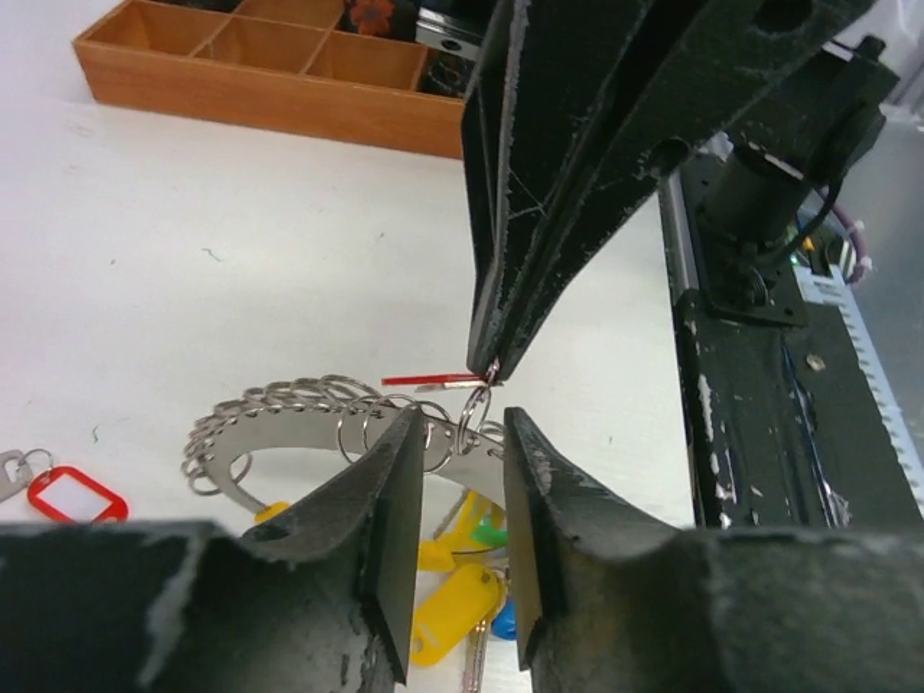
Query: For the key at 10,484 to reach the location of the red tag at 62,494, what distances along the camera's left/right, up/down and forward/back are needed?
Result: right 0.025 m, down 0.004 m, back 0.002 m
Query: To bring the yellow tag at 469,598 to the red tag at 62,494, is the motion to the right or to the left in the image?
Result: left
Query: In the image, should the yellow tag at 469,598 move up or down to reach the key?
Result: up
